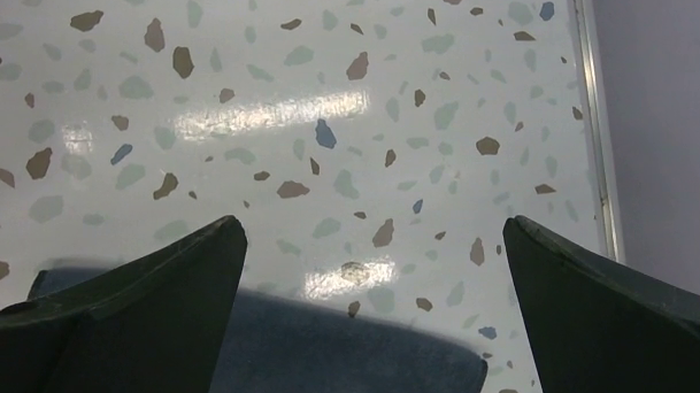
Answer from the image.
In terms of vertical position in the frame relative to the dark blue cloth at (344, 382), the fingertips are further up.
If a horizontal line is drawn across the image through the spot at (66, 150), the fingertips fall below it.
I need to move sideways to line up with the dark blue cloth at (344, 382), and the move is 2.1 centimetres to the left.
